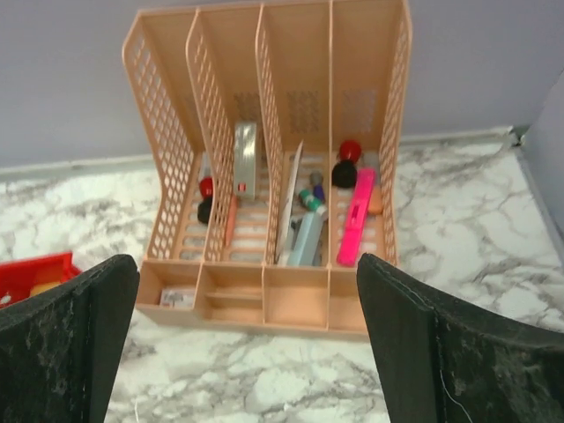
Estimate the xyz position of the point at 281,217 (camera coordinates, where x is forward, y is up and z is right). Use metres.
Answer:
(0.549, -0.008, -0.002)

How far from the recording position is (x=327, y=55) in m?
0.50

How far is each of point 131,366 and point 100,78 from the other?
425 mm

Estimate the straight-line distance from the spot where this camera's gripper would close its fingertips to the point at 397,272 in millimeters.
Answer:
58

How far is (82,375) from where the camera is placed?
0.10m

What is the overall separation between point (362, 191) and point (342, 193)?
31 millimetres

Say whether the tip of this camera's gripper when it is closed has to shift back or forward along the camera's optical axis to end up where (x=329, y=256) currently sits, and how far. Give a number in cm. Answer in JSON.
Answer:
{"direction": "forward", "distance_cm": 36.6}

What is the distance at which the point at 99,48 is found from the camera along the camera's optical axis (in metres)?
0.52

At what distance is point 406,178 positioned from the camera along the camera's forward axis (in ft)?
2.07

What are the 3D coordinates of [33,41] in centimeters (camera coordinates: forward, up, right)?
(51.1, 23.8, -34.9)

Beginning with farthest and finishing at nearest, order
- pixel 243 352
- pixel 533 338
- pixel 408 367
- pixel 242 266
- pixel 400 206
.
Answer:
pixel 400 206
pixel 243 352
pixel 242 266
pixel 408 367
pixel 533 338

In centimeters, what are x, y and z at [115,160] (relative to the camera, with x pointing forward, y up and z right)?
(71.2, 9.7, -32.0)

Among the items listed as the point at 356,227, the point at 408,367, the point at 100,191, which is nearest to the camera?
the point at 408,367

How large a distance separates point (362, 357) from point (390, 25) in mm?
411

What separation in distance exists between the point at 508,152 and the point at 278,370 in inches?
19.74

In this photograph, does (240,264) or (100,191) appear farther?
(100,191)

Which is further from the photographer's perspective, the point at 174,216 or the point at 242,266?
the point at 174,216

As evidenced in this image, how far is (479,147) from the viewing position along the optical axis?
65.0 centimetres

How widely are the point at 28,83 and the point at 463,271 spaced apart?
0.71m

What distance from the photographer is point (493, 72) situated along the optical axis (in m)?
0.57

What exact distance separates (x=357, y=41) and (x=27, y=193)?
2.106 feet

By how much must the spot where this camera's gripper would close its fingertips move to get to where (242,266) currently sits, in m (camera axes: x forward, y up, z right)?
(0.325, -0.049, -0.035)

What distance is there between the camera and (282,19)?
46.0 centimetres

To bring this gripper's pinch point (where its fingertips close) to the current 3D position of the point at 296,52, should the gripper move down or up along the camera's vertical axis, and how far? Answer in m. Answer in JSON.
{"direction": "up", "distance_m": 0.225}

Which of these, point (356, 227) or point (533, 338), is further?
point (356, 227)

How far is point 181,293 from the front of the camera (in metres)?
0.53

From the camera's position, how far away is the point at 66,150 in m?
0.70
